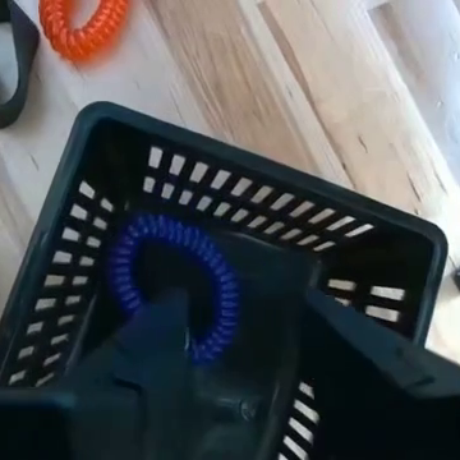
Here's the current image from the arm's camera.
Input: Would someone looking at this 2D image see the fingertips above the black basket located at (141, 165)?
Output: No
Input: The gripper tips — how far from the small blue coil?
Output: About 0.058 meters
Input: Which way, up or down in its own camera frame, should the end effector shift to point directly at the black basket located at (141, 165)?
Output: Up
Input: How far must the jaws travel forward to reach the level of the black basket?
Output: About 0.032 meters
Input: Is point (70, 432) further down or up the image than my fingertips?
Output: Down
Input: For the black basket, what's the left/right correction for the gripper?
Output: Left: 0.032 meters
